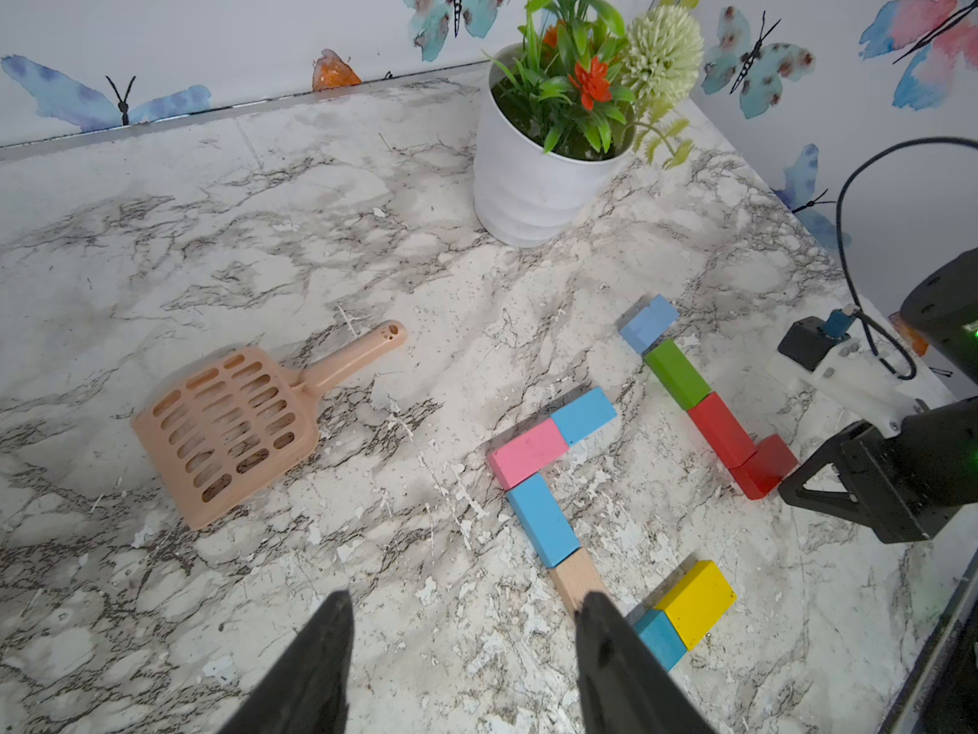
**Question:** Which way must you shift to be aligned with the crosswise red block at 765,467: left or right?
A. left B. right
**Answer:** B. right

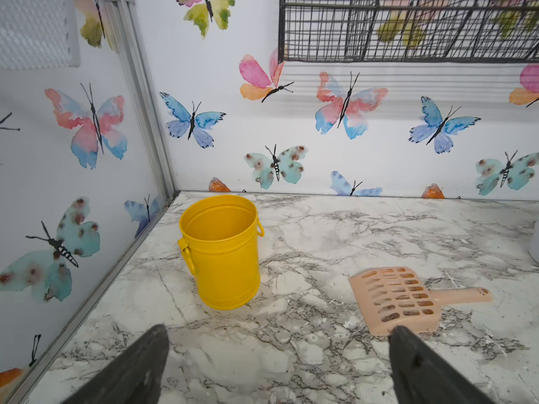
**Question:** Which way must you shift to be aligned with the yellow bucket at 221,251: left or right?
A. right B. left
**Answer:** B. left

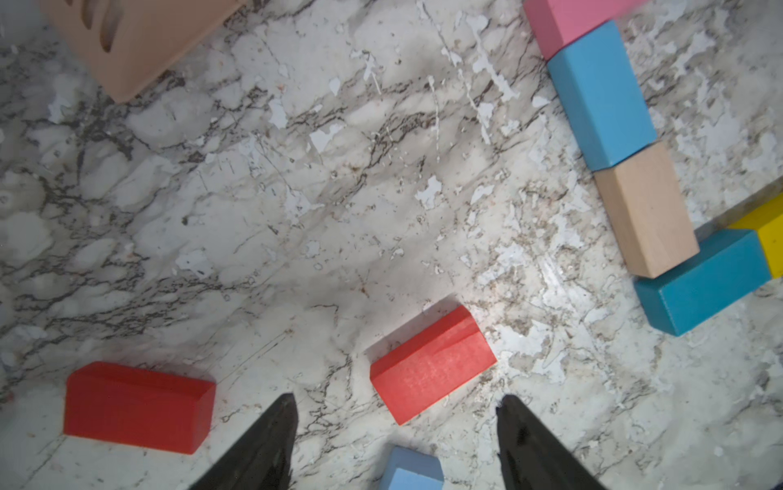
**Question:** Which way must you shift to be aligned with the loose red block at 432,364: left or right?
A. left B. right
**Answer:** B. right

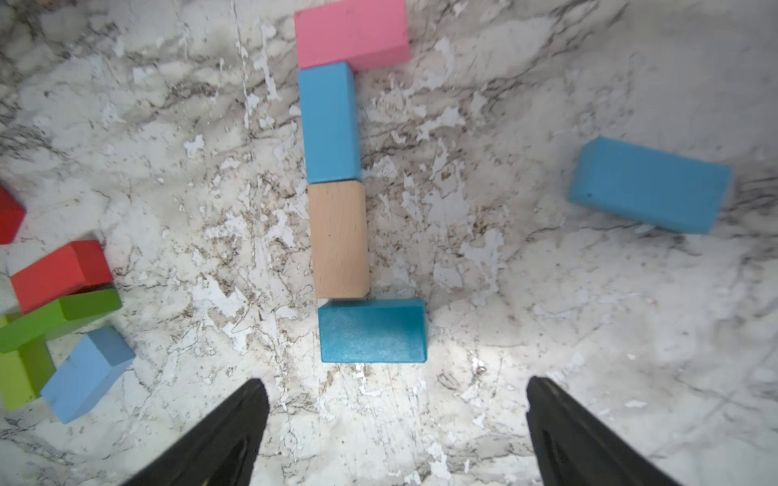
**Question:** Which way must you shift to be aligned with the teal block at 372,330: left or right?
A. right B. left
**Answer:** B. left

